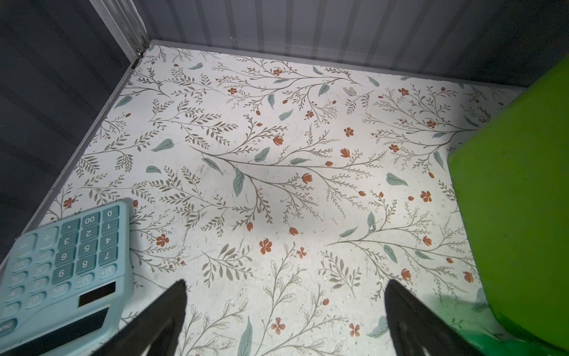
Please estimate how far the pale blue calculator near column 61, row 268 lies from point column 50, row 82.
0.269 metres

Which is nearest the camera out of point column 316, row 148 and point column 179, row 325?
Point column 179, row 325

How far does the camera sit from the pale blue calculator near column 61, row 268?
0.211 metres

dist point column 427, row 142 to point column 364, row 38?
0.220 metres

